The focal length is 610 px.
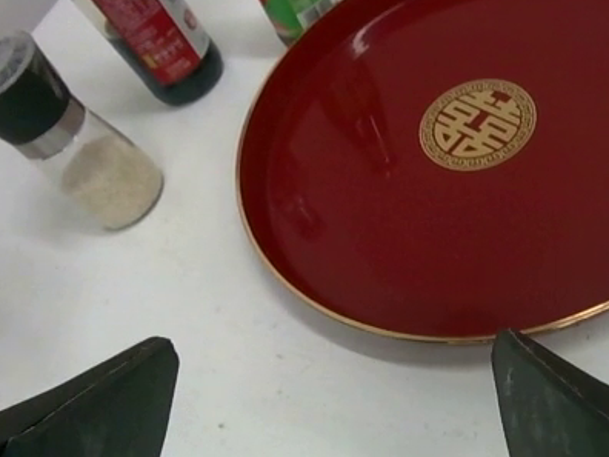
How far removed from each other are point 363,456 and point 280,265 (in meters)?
0.116

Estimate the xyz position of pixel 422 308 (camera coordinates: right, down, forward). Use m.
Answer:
(0.061, 0.042, 0.310)

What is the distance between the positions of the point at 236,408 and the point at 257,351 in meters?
0.034

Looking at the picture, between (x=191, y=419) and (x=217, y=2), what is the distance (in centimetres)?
38.0

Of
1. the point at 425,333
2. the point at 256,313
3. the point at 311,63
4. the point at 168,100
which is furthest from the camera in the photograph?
the point at 168,100

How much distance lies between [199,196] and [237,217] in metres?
0.043

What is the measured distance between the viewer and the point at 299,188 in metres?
0.393

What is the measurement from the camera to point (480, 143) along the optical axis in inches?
13.90

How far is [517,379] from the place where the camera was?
0.121 m

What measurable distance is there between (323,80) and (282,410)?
0.775 feet

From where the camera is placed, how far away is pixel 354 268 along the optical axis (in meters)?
0.342

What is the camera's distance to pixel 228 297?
37.4cm

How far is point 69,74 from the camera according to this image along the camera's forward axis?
0.599m

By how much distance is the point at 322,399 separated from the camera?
1.023 ft

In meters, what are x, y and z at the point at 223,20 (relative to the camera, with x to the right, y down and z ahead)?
(-0.069, -0.178, 0.541)

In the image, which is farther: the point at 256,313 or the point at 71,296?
the point at 71,296

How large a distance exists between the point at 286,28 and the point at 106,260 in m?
0.212

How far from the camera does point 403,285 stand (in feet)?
1.057

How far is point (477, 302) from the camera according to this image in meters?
0.299

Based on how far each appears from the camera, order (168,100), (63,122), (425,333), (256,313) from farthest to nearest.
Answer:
1. (168,100)
2. (63,122)
3. (256,313)
4. (425,333)

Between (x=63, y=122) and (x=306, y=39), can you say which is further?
(x=306, y=39)

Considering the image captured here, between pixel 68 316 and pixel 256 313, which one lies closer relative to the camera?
pixel 256 313

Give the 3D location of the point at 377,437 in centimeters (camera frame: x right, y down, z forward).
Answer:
(3.6, 10.2, 28.8)
